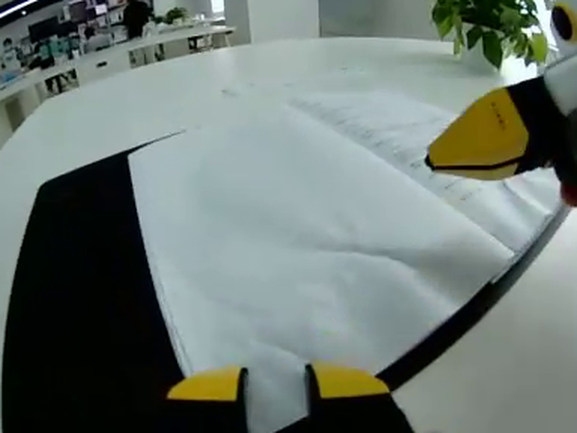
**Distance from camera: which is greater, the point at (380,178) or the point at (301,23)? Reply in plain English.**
Looking at the point at (380,178) and the point at (301,23), the one further back is the point at (301,23).

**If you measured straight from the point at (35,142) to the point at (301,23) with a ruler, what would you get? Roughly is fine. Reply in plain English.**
From the point at (35,142) to the point at (301,23) it is 287cm.

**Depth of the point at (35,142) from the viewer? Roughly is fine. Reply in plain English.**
Seen from the camera, the point at (35,142) lies at a depth of 40cm.

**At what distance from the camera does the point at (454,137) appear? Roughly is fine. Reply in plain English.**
The camera sees the point at (454,137) at a depth of 12cm.

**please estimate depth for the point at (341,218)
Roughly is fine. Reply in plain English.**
From where the picture was taken, the point at (341,218) is about 19cm away.

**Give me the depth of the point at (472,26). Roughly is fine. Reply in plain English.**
The camera sees the point at (472,26) at a depth of 61cm.

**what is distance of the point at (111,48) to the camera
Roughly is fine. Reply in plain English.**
From where the picture was taken, the point at (111,48) is about 214cm away.

